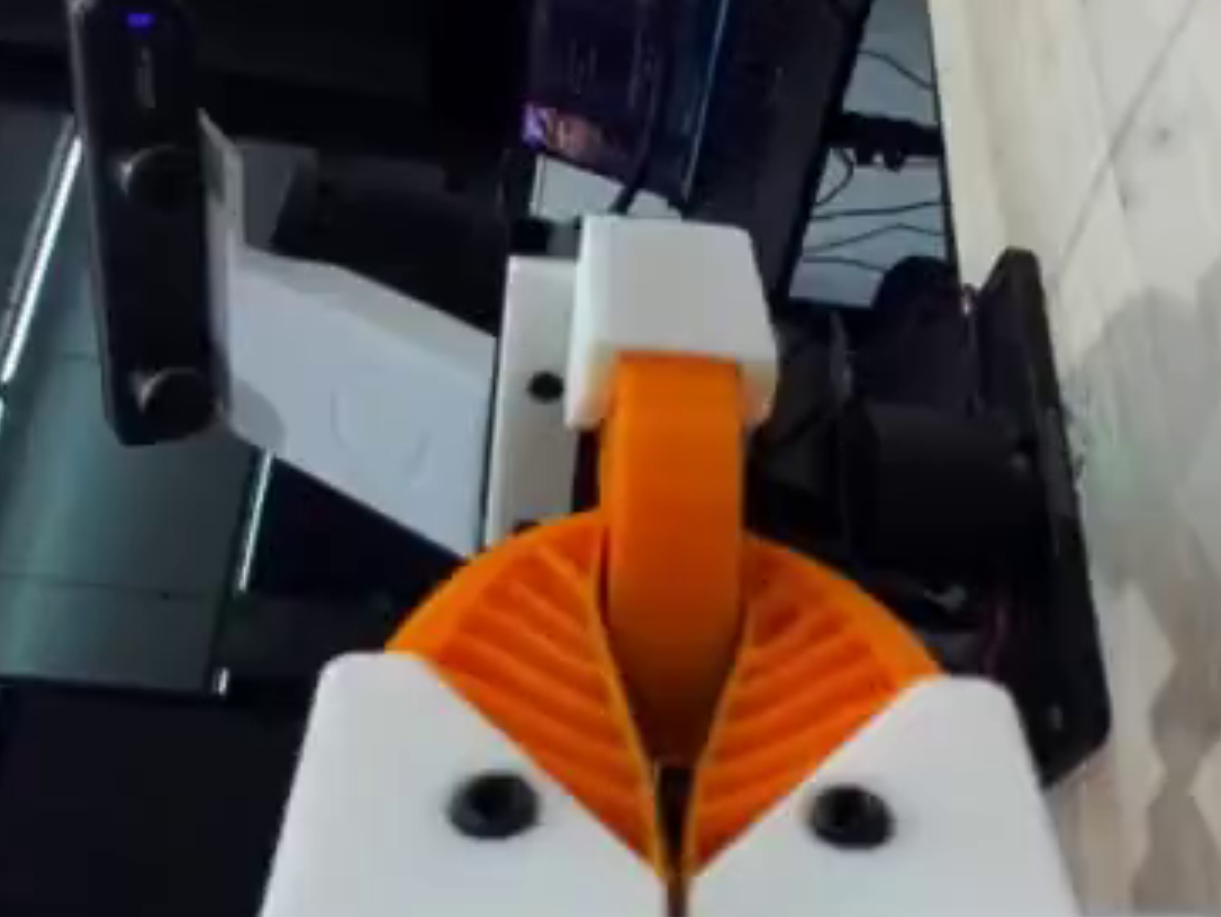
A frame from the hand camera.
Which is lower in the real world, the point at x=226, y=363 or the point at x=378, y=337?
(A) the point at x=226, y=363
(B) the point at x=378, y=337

B

